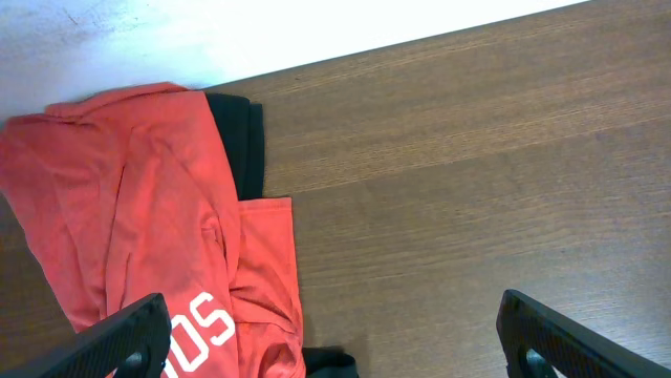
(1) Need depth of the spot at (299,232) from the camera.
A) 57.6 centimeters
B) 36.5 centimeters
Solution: B)
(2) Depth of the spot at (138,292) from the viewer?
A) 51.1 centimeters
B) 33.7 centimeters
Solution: B)
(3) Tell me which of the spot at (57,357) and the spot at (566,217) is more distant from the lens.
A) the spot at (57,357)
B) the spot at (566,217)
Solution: B)
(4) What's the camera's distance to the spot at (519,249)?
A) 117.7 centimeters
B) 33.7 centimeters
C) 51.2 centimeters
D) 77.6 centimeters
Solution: B)
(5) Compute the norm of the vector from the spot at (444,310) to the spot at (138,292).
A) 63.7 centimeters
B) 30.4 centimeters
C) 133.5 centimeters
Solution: B)
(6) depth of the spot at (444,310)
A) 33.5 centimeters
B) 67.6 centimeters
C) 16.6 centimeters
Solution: A)
